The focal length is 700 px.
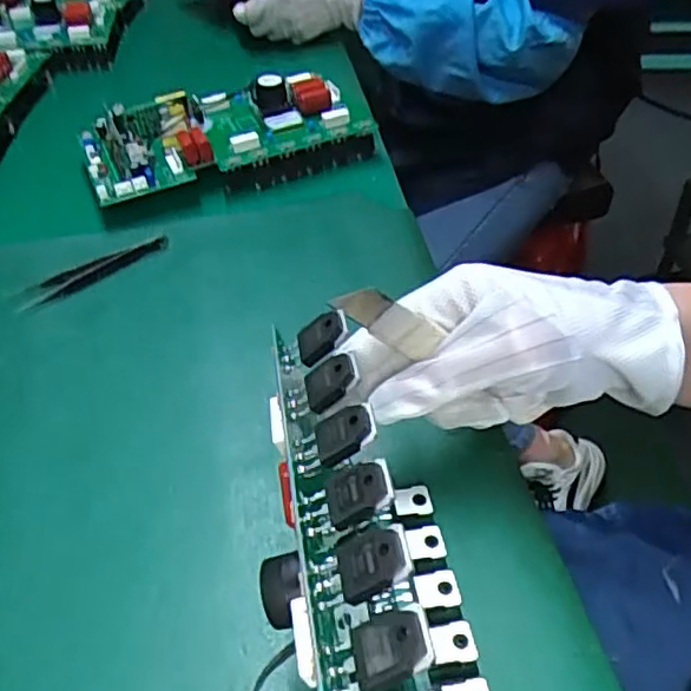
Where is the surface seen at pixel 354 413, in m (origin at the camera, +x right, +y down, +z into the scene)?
(0.003, 0.021, 0.218)

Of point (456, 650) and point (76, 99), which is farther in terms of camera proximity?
point (76, 99)

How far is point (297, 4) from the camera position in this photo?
743 mm

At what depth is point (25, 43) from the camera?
0.747 meters

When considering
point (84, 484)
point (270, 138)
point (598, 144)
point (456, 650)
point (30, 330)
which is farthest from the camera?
point (598, 144)

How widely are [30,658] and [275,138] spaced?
1.338 ft

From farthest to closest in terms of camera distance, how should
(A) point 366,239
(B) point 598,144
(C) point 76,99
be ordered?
(B) point 598,144, (C) point 76,99, (A) point 366,239

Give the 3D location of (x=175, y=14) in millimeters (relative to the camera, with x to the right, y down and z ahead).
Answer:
(-211, -409, 869)

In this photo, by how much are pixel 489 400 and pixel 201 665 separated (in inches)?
6.50

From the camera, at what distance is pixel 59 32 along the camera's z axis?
741mm

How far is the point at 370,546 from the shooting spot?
18.6 cm

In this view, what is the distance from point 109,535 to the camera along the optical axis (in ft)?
1.094

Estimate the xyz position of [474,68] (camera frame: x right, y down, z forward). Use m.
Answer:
(0.141, -0.301, 0.765)

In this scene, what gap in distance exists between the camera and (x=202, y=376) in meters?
0.409

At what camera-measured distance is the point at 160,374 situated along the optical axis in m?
0.412

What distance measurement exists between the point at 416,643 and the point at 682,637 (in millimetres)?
273

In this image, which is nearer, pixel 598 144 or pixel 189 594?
pixel 189 594

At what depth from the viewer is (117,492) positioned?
1.156 feet

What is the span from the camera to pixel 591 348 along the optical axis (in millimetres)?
292

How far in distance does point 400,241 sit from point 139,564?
28.1cm

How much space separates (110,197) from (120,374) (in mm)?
171

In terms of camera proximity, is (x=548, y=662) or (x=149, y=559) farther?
(x=149, y=559)

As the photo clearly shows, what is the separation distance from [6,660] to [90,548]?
0.056m
